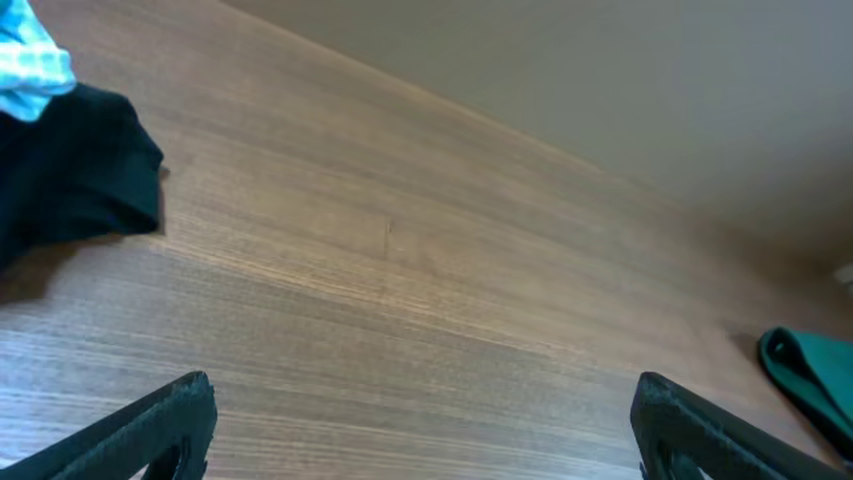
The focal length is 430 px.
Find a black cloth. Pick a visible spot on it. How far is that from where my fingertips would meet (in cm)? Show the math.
Where the fingertips would meet: at (423, 393), depth ≈ 9.5 cm
Black cloth: at (81, 158), depth ≈ 24.2 cm
Forward = object depth - fingertip depth = 24.2 - 9.5 = 14.7 cm
Right of the fingertips ≈ -19.5 cm
Down from the fingertips ≈ -8.1 cm
Total distance = √(forward² + right² + down²) = √(14.7² + (-19.5)² + (-8.1)²) = 25.7 cm
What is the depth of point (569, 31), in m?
0.54
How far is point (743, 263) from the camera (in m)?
0.68
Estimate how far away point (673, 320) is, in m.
0.48
